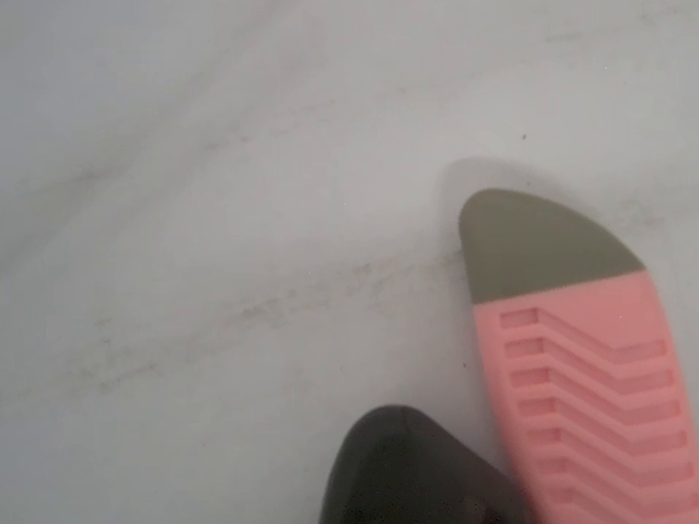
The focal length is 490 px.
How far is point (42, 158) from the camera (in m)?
0.107
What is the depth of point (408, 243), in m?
0.103
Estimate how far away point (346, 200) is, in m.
0.104
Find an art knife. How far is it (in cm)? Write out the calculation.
Location: (593, 435)
Endpoints: (522, 487), (698, 441)
Apparent size = √((698 - 522)² + (487 - 441)²) = 182 px
Actual size ≈ 3.1 cm
Distance from the camera = focal length · actual size / apparent size = 490 · 3.1 / 182 = 8.3 cm
